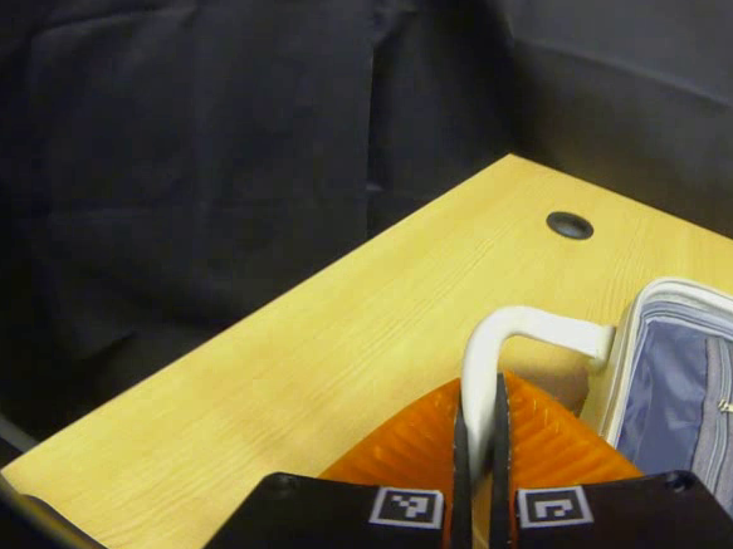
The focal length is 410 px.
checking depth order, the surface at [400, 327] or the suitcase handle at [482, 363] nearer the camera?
The suitcase handle at [482, 363].
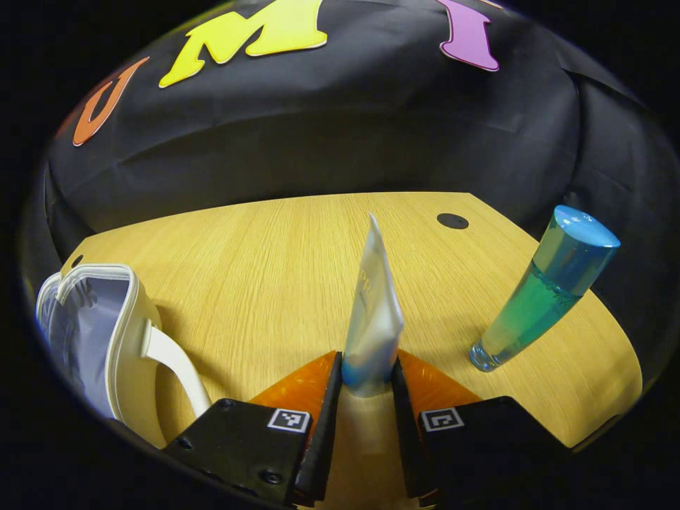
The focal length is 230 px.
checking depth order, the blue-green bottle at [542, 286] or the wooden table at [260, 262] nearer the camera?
The blue-green bottle.
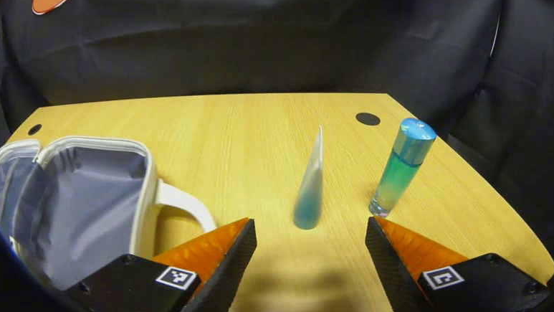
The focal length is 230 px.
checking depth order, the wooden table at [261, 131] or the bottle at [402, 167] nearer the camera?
The bottle.
